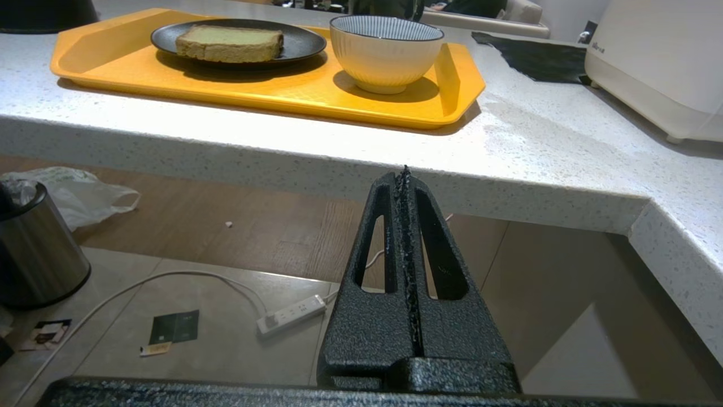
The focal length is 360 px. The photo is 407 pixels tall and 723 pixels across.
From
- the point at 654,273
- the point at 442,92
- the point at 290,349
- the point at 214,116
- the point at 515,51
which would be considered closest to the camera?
the point at 654,273

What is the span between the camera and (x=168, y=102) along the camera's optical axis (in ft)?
1.054

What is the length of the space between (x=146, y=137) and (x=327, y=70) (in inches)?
8.71

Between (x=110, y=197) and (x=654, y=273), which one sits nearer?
(x=654, y=273)

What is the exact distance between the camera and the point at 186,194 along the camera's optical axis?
5.343 feet

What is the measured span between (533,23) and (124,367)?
7.571ft

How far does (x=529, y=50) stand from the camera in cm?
59.3

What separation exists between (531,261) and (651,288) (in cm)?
23.0

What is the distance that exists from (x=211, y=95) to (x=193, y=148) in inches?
2.59

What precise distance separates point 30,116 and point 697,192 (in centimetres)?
52.2

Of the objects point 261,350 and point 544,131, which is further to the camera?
point 261,350

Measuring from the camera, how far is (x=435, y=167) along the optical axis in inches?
10.85

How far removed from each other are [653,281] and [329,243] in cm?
124.1

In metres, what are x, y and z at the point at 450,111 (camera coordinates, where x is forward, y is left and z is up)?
(0.337, -0.082, 0.086)

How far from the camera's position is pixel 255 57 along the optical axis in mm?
362

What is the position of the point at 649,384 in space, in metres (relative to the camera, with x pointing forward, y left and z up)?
(0.283, -0.228, -0.142)

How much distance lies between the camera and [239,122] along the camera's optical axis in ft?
0.997

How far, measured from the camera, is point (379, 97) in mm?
374

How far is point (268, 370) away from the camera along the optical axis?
40.39 inches

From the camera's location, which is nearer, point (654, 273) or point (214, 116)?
point (654, 273)

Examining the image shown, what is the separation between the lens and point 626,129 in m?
0.374

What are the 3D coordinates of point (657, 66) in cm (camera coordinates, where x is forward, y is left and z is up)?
(35.2, -29.0, 13.5)

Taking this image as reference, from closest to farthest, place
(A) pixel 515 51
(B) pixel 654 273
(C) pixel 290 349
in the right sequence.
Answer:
(B) pixel 654 273 → (A) pixel 515 51 → (C) pixel 290 349
